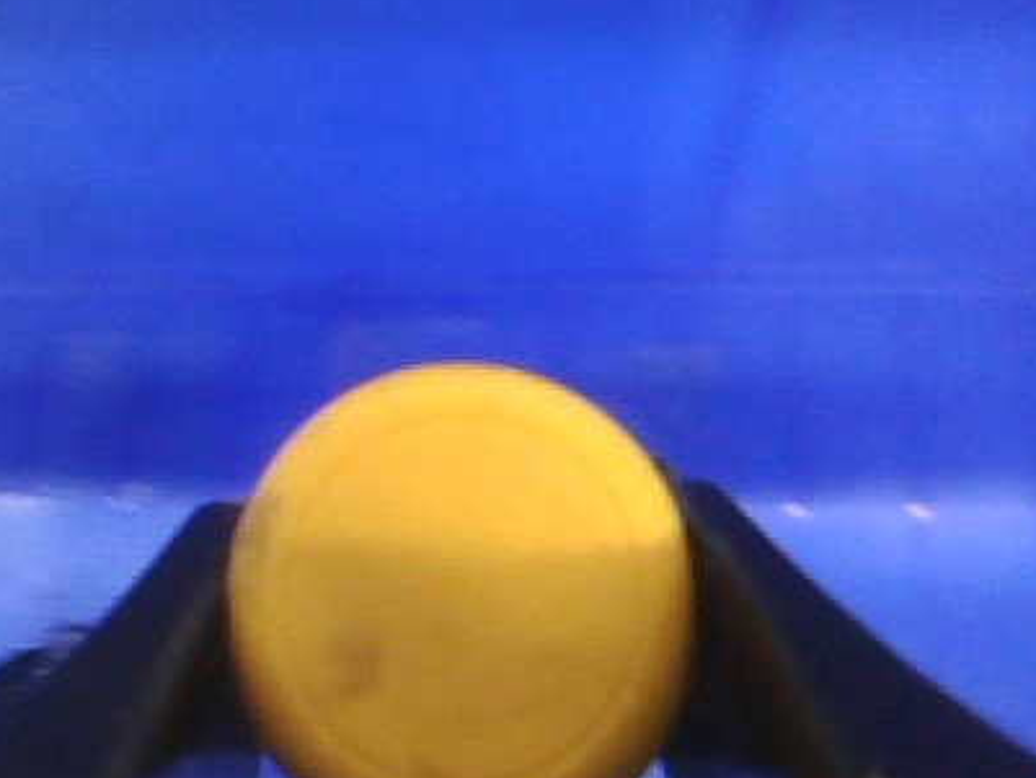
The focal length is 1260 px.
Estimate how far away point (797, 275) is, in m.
0.255
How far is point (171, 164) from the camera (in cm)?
22.2
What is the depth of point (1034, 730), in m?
0.215
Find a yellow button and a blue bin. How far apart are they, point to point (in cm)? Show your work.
Yellow button: at (461, 593), depth: about 10.0 cm
Blue bin: at (145, 50), depth: about 19.2 cm
Difference in the image plane: about 7.4 cm
Depth difference = 19.2 - 10.0 = 9.2 cm
Distance = sqrt(difference in the image plane^2 + depth difference^2) = sqrt(7.4^2 + 9.2^2) = 11.8 cm
